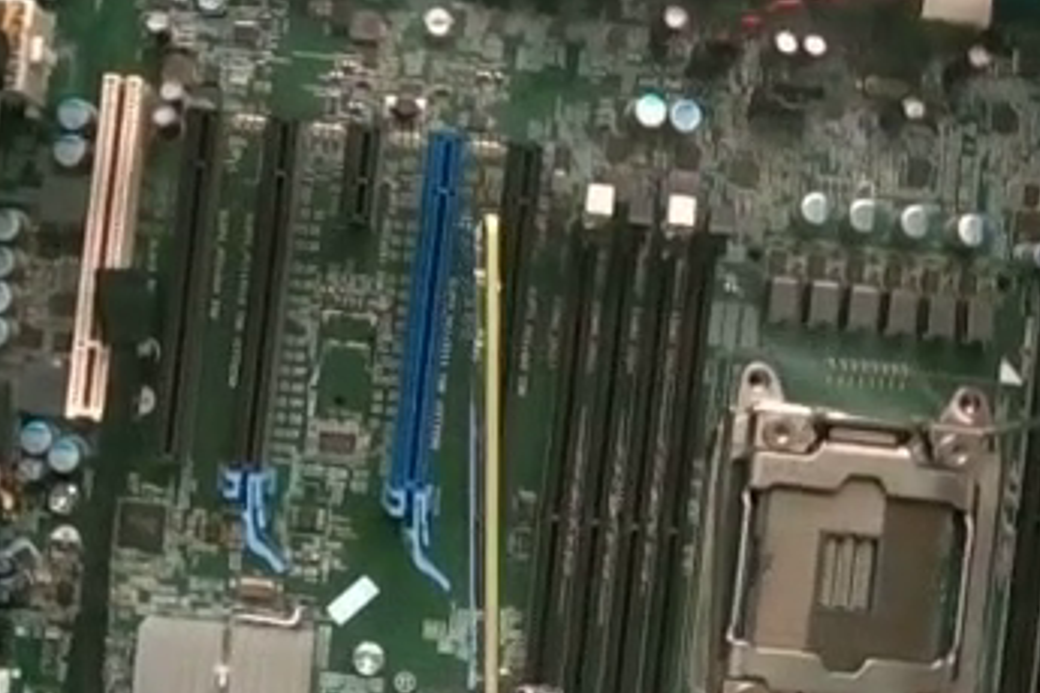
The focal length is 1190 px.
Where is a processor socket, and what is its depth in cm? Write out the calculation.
Location: (848, 525)
Opposite edges: (700, 556), (988, 585)
Apparent span = sqrt((988 - 700)^2 + (585 - 556)^2) = 289 px
Physical span: about 7.7 cm
Distance from the camera = focal length * physical span / apparent span = 1190 * 7.7 / 289 = 31.7 cm
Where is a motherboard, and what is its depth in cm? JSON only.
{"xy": [652, 354], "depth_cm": 30.7}
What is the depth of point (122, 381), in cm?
29.2
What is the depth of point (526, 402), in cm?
30.8
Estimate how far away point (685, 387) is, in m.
0.307
